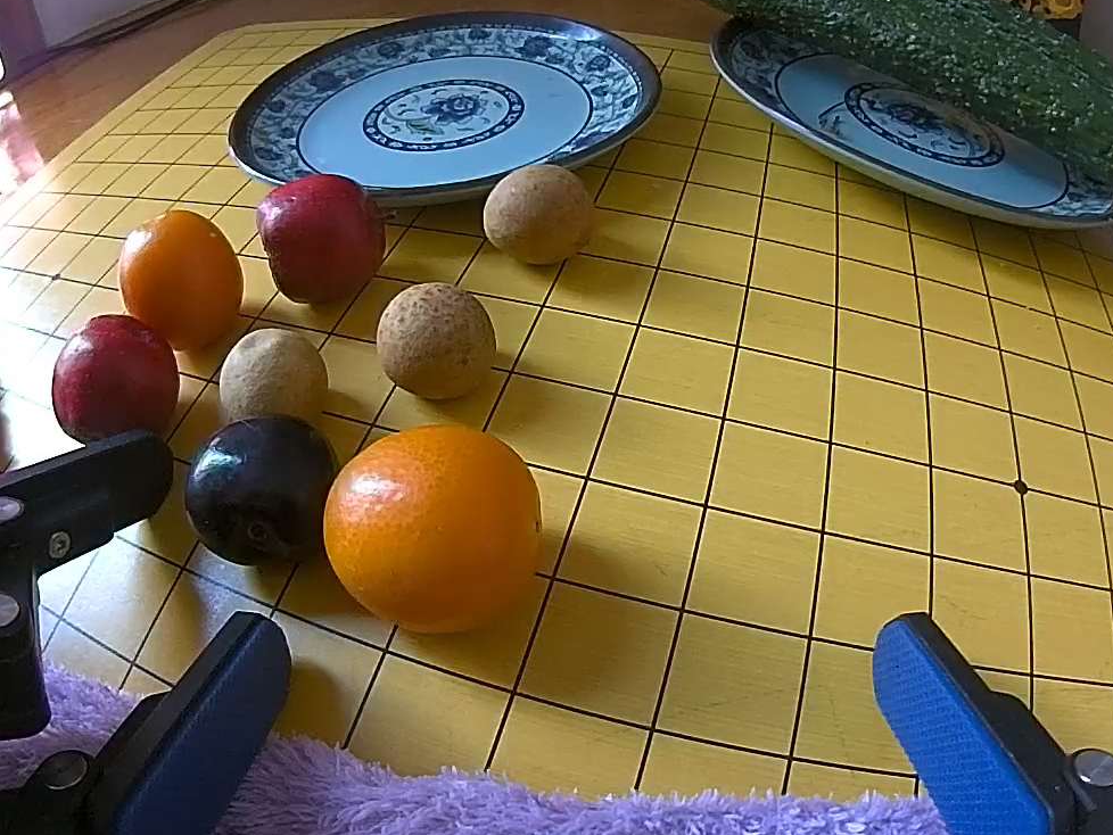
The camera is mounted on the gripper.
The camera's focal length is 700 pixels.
The big orange at [433, 515] — how wide is it in reality in inches? Number only.
=> 1.3
I'd like the distance from the camera to the blue-patterned plate at [426, 109]. Measure in inches. Number only.
=> 9.0
Say the depth of the big orange at [433, 515]. Measure in inches. Number only.
=> 3.9
